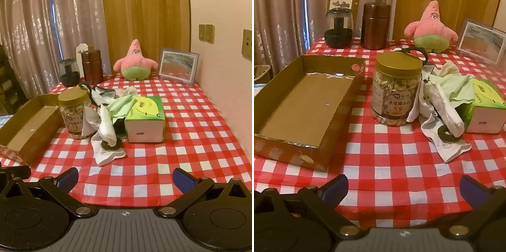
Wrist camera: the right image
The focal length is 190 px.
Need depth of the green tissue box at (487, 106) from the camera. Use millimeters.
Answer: 332 mm
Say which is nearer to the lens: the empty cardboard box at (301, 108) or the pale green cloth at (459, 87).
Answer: the pale green cloth
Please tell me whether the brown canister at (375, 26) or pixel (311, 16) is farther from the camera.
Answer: pixel (311, 16)
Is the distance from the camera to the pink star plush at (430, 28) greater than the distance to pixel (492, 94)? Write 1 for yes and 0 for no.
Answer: 1
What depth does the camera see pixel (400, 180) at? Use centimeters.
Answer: 30.5 cm
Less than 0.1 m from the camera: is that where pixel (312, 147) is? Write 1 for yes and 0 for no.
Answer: 0
